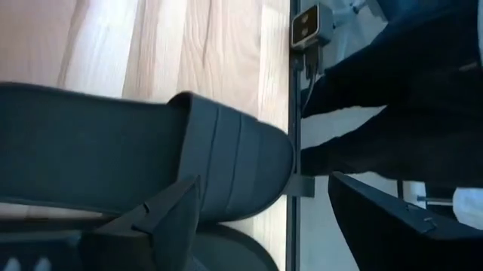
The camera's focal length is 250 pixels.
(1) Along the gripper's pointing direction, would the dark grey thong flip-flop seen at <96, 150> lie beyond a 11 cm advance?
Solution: No
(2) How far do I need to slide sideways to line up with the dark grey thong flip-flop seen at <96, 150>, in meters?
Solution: Left: 0.117 m
